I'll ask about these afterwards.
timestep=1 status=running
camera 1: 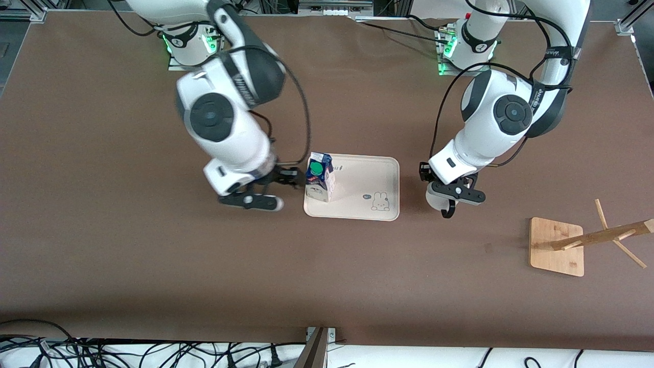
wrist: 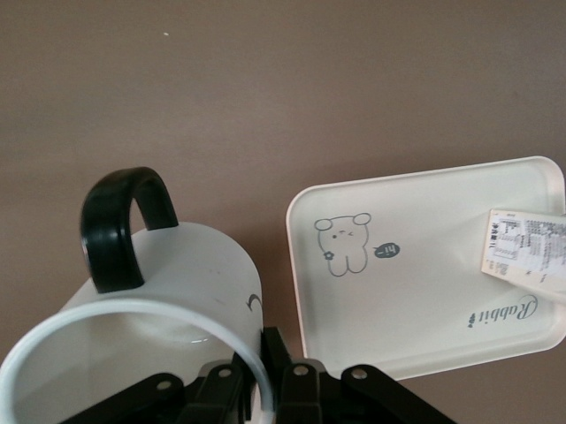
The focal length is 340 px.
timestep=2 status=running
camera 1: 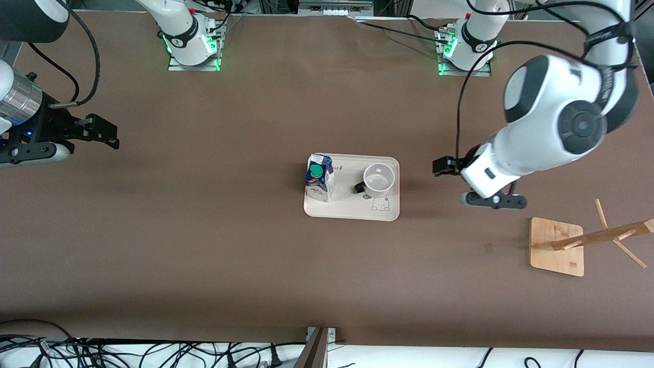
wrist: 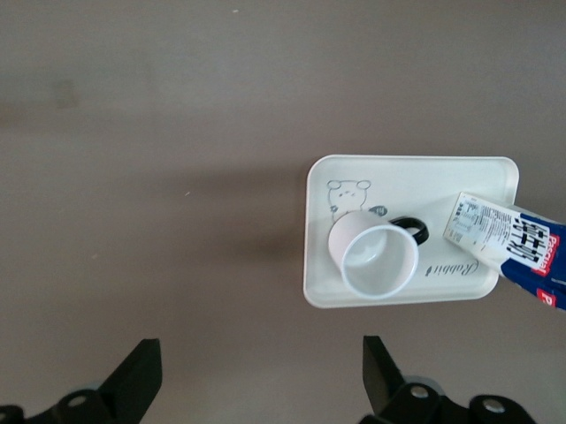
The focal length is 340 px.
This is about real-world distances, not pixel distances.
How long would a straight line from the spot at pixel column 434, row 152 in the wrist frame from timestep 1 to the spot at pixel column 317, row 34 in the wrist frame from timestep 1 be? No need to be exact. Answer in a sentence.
It comes to 17cm.

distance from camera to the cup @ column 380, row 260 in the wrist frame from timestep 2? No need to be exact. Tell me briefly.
Depth: 49cm.

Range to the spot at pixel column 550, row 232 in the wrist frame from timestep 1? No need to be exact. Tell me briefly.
30cm or so.

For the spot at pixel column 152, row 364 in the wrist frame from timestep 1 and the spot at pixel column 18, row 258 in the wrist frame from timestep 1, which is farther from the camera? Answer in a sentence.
The spot at pixel column 18, row 258 in the wrist frame from timestep 1, it's more distant.

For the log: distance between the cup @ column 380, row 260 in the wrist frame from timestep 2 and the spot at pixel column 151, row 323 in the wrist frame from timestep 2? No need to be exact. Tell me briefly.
Looks like 33cm.

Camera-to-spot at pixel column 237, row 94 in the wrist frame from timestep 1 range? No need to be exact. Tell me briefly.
Estimated at 33cm.

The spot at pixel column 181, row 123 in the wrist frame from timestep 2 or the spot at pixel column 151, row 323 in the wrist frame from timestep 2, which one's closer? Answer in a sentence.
The spot at pixel column 181, row 123 in the wrist frame from timestep 2 is the nearer one.

